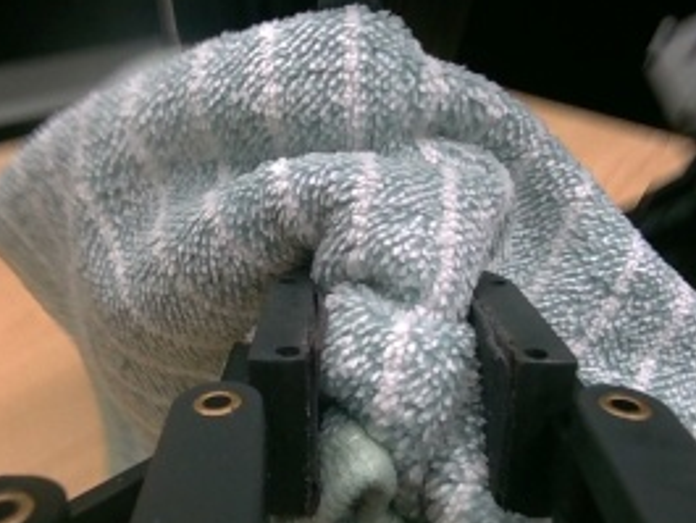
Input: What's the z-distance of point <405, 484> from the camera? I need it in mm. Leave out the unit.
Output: 83
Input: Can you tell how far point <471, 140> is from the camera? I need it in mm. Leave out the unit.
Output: 110
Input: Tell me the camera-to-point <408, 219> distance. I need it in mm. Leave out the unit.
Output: 93
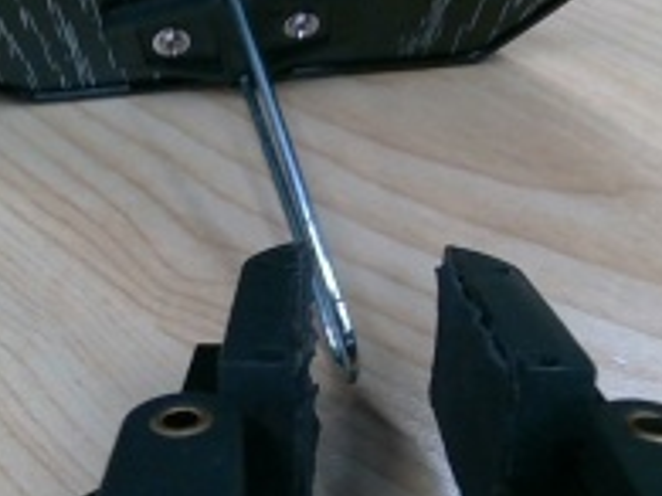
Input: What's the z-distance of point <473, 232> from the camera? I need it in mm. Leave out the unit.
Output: 142
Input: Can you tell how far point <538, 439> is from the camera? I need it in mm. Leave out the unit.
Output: 73
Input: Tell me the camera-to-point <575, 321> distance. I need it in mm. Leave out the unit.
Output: 132
